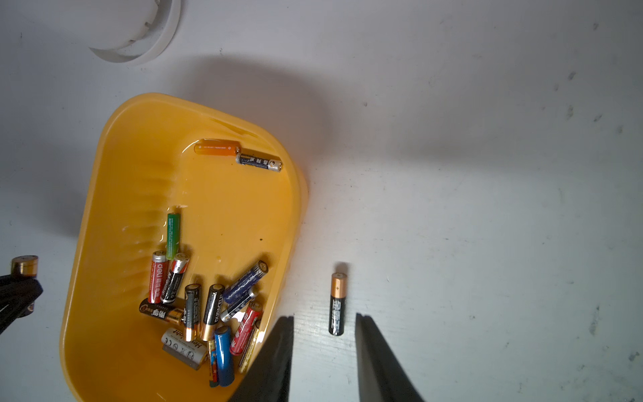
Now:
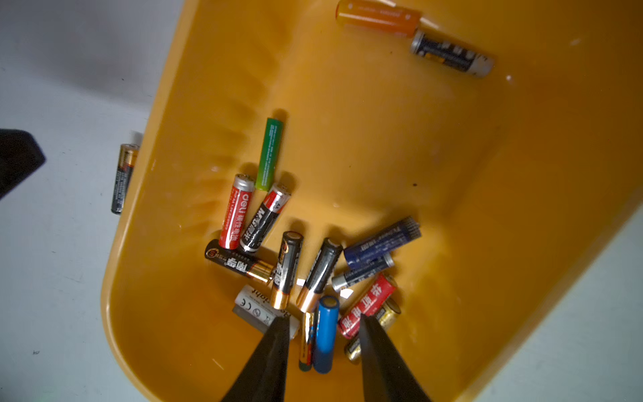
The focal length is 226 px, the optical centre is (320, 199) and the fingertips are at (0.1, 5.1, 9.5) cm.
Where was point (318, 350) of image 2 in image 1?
[219, 368]
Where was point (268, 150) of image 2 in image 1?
[169, 234]
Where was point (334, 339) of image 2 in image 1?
[230, 357]
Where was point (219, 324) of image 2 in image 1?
[151, 359]
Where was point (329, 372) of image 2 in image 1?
[230, 384]
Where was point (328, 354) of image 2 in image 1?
[227, 370]
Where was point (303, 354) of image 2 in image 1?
[210, 373]
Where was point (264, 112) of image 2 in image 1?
[167, 210]
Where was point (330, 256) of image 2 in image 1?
[213, 297]
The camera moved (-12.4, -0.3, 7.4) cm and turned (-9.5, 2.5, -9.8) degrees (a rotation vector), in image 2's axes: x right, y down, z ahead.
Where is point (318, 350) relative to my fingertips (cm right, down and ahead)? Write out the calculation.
Match in image 1: (219, 368)
Lens distortion: small
With the camera's turn undone = (219, 368) rotated by (9.5, -2.5, 9.8) degrees = (195, 300)
Parallax in x = 195 - 318 = -123 px
Pixels from centre = 195 - 320 = -125 px
Depth = (focal length · move right - pixels from centre · move ahead) / parallax = (226 · (-12.4) - (-125) · 7.4) / (-123) = (-2802.4 - (-925)) / (-123) = -1877.4 / (-123) = 15.3 cm
Right of the camera ≈ -0.2 cm
Down from the camera ≈ 9.5 cm
Offset = (right, down, depth) - fingertips = (-0.2, 9.5, 15.3) - (0.1, 5.1, 9.5) = (-0.3, 4.4, 5.8) cm
If I closed now, would that point be between the fingertips? no
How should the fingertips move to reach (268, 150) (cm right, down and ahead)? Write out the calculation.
Match in image 1: (169, 234)
Lens distortion: small
With the camera's turn undone = (169, 234) rotated by (9.5, -2.5, 9.8) degrees = (154, 169)
Parallax in x = 154 - 268 = -114 px
Pixels from centre = 154 - 320 = -166 px
Depth = (focal length · move right - pixels from centre · move ahead) / parallax = (226 · (-12.4) - (-166) · 7.4) / (-114) = (-2802.4 - (-1228.4)) / (-114) = -1574 / (-114) = 13.8 cm
Right of the camera ≈ -3.2 cm
Down from the camera ≈ -2.8 cm
Offset = (right, down, depth) - fingertips = (-3.2, -2.8, 13.8) - (0.1, 5.1, 9.5) = (-3.3, -7.9, 4.3) cm
If I closed now, would that point be between the fingertips? no
